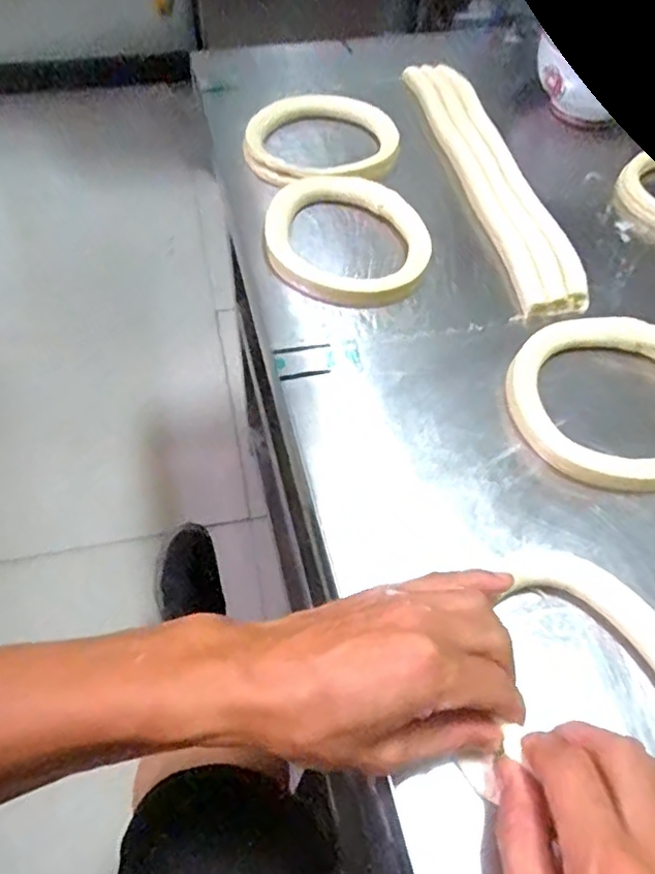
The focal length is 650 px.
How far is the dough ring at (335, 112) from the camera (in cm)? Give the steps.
Edges: (243, 146), (399, 131)
Physical span ≈ 15.4 cm
Apparent span = √((399 − 243)² + (146 − 131)²) = 157 px
Depth = focal length × physical span / apparent span = 650 × 15.4 / 157 = 63.8 cm
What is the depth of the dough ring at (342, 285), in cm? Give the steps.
Edges: (264, 243), (432, 243)
Physical span ≈ 14.3 cm
Apparent span = 432 − 264 = 168 px
Depth = focal length × physical span / apparent span = 650 × 14.3 / 168 = 55.3 cm
